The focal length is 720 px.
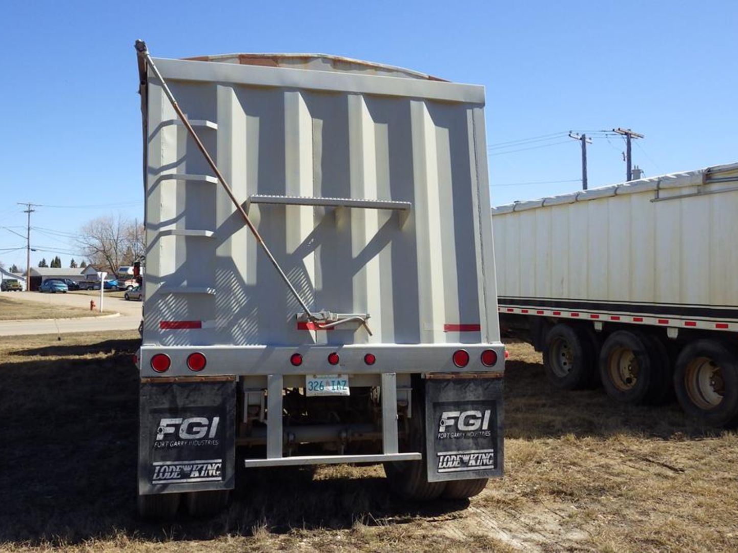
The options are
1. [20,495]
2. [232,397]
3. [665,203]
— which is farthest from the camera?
[665,203]

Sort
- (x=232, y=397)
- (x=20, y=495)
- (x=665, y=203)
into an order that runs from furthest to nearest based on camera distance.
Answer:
(x=665, y=203) > (x=20, y=495) > (x=232, y=397)

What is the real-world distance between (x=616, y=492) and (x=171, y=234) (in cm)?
416

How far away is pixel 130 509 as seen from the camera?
531cm

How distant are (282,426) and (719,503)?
352 cm

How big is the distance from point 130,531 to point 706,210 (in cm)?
754

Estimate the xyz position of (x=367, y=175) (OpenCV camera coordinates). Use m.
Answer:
(-0.01, -0.72, 5.10)

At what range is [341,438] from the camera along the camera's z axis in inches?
202

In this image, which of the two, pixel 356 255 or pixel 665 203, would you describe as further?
pixel 665 203

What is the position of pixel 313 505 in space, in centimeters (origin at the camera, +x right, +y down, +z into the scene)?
(-42, 174, 543)

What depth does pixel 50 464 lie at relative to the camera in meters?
6.74

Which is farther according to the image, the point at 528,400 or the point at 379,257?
the point at 528,400

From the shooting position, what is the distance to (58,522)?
4.98m

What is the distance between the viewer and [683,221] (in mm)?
9314

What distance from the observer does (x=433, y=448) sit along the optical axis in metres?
5.07

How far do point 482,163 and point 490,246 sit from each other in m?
0.63

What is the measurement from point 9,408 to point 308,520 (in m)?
6.17

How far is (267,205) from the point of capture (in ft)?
16.0

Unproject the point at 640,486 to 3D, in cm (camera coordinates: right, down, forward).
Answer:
(230, 178, 623)

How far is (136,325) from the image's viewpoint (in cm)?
2670

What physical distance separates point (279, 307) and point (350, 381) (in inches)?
28.5

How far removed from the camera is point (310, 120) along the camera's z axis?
16.7 feet

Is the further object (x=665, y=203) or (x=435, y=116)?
(x=665, y=203)
